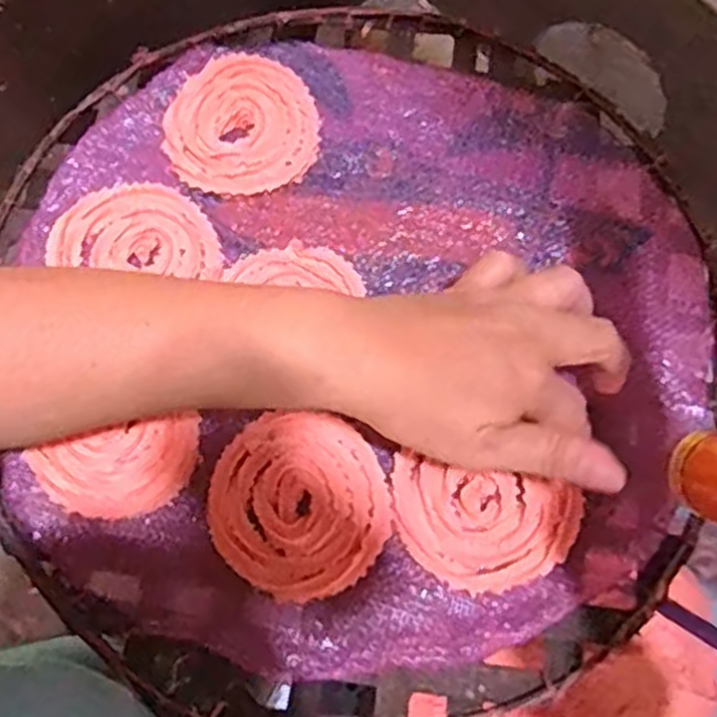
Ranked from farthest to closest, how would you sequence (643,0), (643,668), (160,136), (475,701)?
(643,0)
(643,668)
(160,136)
(475,701)

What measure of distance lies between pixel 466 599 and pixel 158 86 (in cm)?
31.9

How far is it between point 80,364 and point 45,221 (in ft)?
0.52

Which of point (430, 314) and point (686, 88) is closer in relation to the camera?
point (430, 314)

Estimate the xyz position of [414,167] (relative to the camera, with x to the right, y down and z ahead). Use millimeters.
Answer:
(30, -106, 426)

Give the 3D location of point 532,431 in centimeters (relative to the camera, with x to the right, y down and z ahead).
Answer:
(6.8, 2.8, 31.4)

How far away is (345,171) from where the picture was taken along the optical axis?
423 mm

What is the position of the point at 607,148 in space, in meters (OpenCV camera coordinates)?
(0.135, -0.115, 0.432)

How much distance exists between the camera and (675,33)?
56.4cm

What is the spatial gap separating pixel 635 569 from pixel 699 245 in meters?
0.17

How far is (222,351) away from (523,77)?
10.43 inches

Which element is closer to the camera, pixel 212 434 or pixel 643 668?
pixel 212 434

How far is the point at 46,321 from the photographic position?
0.28m

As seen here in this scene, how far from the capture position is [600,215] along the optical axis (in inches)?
16.59

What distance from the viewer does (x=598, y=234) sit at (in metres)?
0.42

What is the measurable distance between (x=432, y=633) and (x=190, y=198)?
0.25 m

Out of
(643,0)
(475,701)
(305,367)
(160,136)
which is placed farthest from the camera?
(643,0)

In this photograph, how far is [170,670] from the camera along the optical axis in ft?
1.12

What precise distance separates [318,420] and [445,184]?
0.490 ft

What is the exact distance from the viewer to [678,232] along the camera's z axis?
0.42 metres

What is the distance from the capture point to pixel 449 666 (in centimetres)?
35.2

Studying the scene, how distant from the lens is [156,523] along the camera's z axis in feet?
1.18

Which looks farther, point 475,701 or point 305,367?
point 475,701
